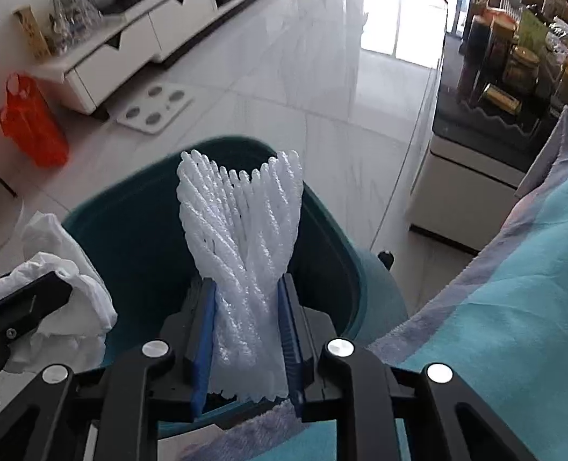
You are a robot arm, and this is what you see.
distance camera to the spot at pixel x=37, y=109	39.4 in
the spot at pixel x=465, y=49 camera range	30.8 in
the spot at pixel x=143, y=363 depth from viewpoint	2.8 in
the spot at pixel x=196, y=0 depth value	55.1 in
viewer distance to the spot at pixel x=120, y=378	2.6 in
the spot at pixel x=473, y=275 observed depth	6.3 in
the spot at pixel x=318, y=8 distance from viewpoint	68.9 in
